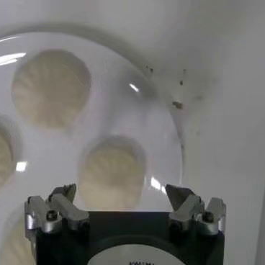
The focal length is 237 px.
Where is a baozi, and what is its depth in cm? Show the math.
Location: (111, 173)
Edge pixels: (80, 176), (143, 176)
Size in pixels = 143 - 80 = 63 px
Actual size ~ 8.2 cm
Distance = focal length * actual size / size in pixels = 237 * 8.2 / 63 = 30.8 cm
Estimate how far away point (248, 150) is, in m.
0.334
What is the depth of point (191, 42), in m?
0.313
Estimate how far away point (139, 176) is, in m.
0.307
